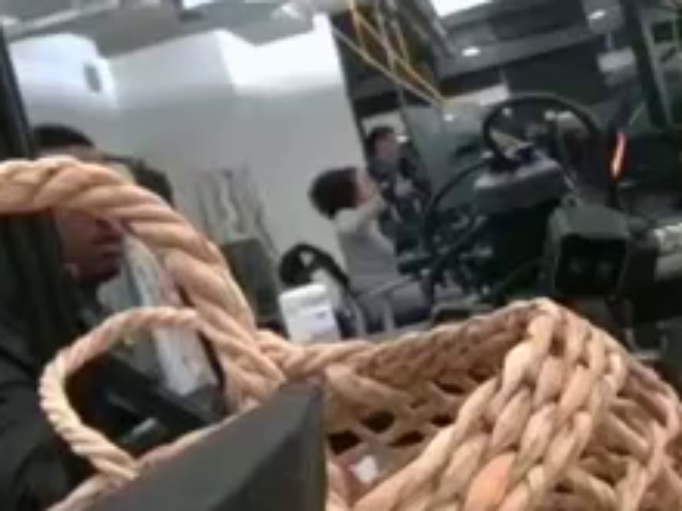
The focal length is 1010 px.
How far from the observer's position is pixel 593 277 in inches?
23.66

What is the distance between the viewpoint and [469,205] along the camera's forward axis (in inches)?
26.79

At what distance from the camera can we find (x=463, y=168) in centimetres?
71.0

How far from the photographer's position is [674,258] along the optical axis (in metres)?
1.084

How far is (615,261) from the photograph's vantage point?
1.947 feet

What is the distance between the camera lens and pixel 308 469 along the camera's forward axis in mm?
96

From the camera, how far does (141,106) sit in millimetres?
5558

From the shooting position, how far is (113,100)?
5560mm
